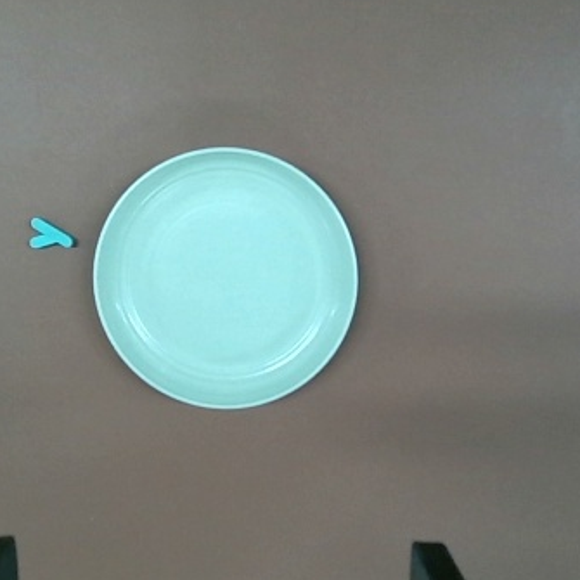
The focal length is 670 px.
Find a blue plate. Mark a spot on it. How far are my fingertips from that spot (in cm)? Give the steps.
Where the fingertips would meet: at (219, 556), depth ~ 16.4 cm
Blue plate: at (227, 279), depth ~ 52.3 cm
Forward = object depth - fingertip depth = 52.3 - 16.4 = 35.9 cm
Right of the fingertips ~ -1.8 cm
Down from the fingertips ~ -8.5 cm
Total distance = sqrt(forward**2 + right**2 + down**2) = sqrt(35.9**2 + (-1.8)**2 + (-8.5)**2) = 36.9 cm
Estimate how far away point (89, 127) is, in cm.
50.7
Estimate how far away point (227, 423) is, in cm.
55.3
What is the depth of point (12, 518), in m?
0.573
